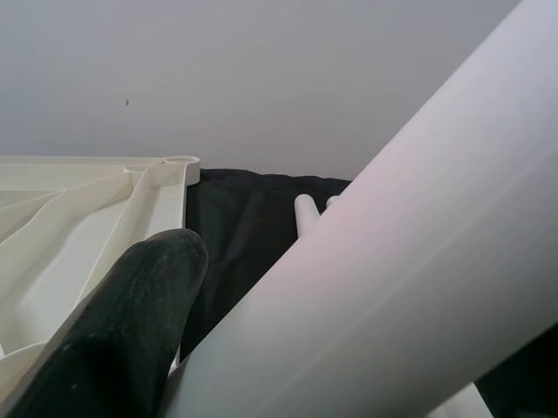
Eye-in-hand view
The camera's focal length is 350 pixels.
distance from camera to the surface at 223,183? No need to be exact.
523 mm.

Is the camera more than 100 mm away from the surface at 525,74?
Nope.

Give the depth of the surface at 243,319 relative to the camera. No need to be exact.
75 mm.

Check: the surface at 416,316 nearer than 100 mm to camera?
Yep.

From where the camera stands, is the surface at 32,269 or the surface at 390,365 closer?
The surface at 390,365.

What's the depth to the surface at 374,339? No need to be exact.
67 mm.

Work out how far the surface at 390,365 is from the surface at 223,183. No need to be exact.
470 mm.

